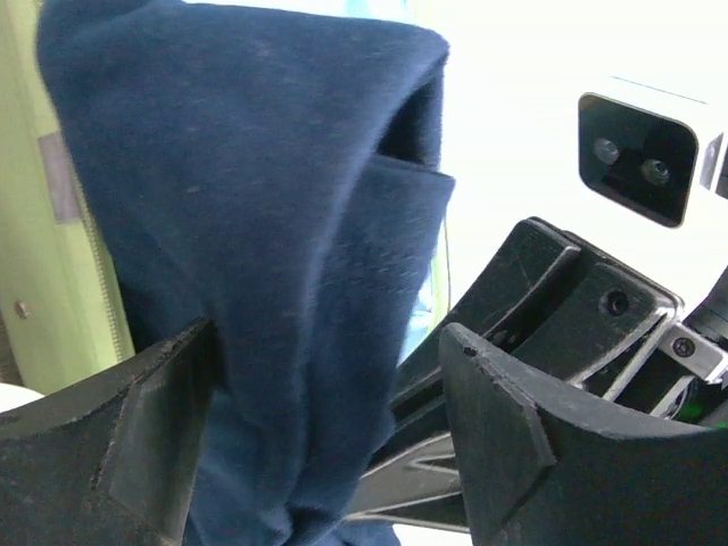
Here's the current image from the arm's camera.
(1) which one closer to camera, the surface at 239,488 or the surface at 487,87?
Solution: the surface at 239,488
(2) Tell me the distance from the viewpoint to the surface at 507,124. Measure in centimeters. Say it as you would aloud.
Solution: fifty-six centimetres
(3) Quick one: depth of the surface at 15,51? Measure in centimeters. Say it as you would aloud.
Solution: sixteen centimetres
(4) distance camera the surface at 678,364
Measure in centimeters. Say it as you would aloud.
Solution: sixteen centimetres
(5) In this picture, how far from the camera is the surface at 140,387? Measure in centimeters. Say it as you would aloud.
Solution: nine centimetres
(6) Now find how far the surface at 140,387 is from the surface at 487,87. Measure in centimeters. Say it as you would aloud.
Solution: fifty-six centimetres
(7) How much is the distance from the surface at 507,124 to the surface at 678,364? Measure in centimeters. Say it as you would aloud.
Solution: forty-five centimetres
(8) Looking at this photo, what's the depth of the surface at 187,504? Measure in centimeters. Say it as you would aloud.
Solution: twelve centimetres
